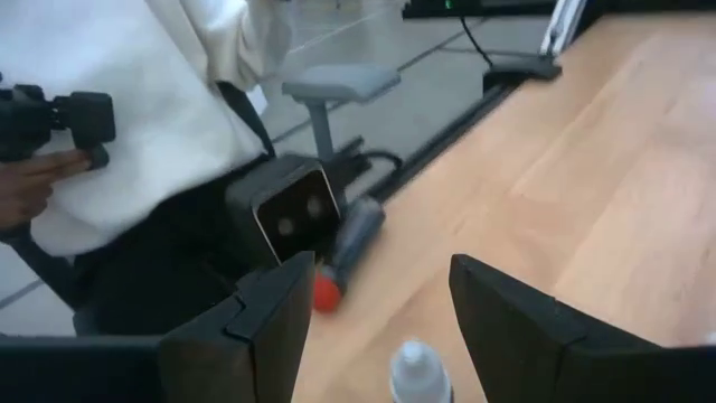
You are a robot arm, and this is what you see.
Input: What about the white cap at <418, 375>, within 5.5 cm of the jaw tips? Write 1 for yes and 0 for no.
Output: 1
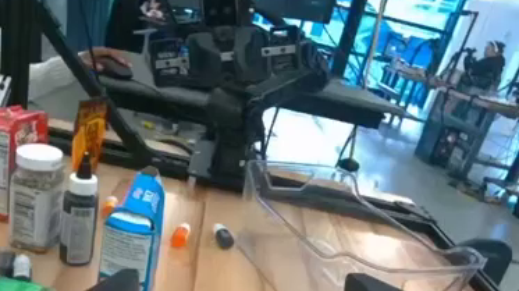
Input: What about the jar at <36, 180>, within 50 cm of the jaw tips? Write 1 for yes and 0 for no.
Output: 1
